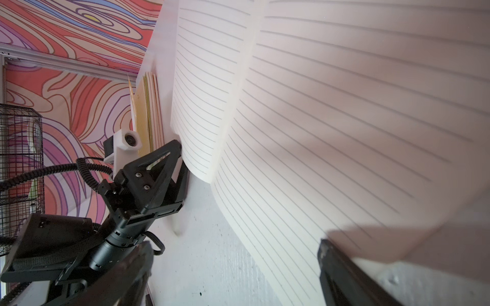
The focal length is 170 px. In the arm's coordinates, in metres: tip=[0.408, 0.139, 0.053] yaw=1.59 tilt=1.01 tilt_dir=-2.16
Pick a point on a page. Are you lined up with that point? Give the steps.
Page: at (344, 105)
Where the gripper would land if lowered straight down: (285, 232)
Gap right in the image ≈ 0.041 m
Gap up in the image ≈ 0.073 m
Image right, in the arm's axes = (cos(yaw), sin(yaw)) = (cos(1.59), sin(1.59)) = (-0.019, 1.000)
Image up, in the arm's axes = (-sin(yaw), cos(yaw)) = (-1.000, -0.019)
Move = gap right × image right + gap up × image up = 0.041 × (-0.019, 1.000) + 0.073 × (-1.000, -0.019) = (-0.074, 0.040) m
New position = tip + move = (0.408, 0.139) + (-0.074, 0.040) = (0.334, 0.179) m
Distance to move = √((-0.074)² + 0.040²) = 0.084 m
Lined up (within 0.02 m)? 0.084 ≥ 0.02, so no
